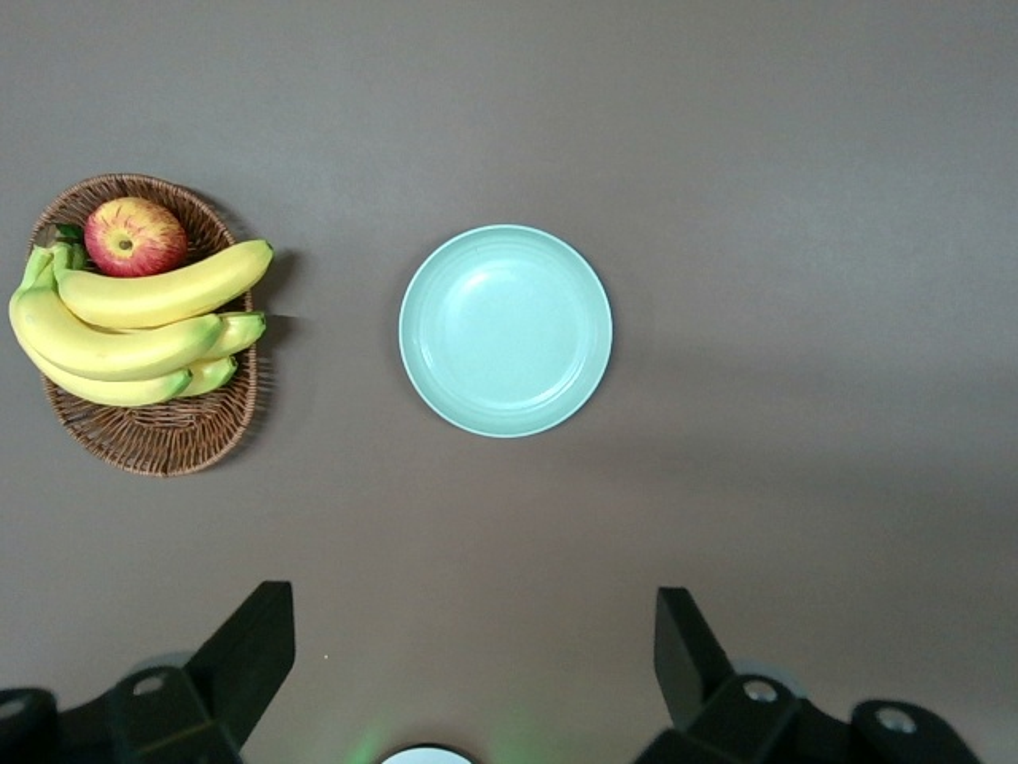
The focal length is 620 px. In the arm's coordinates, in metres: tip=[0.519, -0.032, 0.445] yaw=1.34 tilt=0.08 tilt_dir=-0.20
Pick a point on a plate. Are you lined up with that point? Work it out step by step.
Plate: pixel (503, 314)
Going straight down, the gripper lands at: (502, 377)
Offset right in the image ≈ 0.002 m
Offset up in the image ≈ 0.061 m
Image right, in the arm's axes = (cos(yaw), sin(yaw)) = (cos(1.34), sin(1.34)) = (0.229, 0.973)
Image up, in the arm's axes = (-sin(yaw), cos(yaw)) = (-0.973, 0.229)
Move = offset right × image right + offset up × image up = 0.002 × (0.229, 0.973) + 0.061 × (-0.973, 0.229) = (-0.059, 0.016) m
New position = tip + move = (0.519, -0.032) + (-0.059, 0.016) = (0.460, -0.016) m
Distance to move = √((-0.059)² + 0.016²) = 0.061 m
Lined up (within 0.02 m)? 0.061 ≥ 0.02, so no
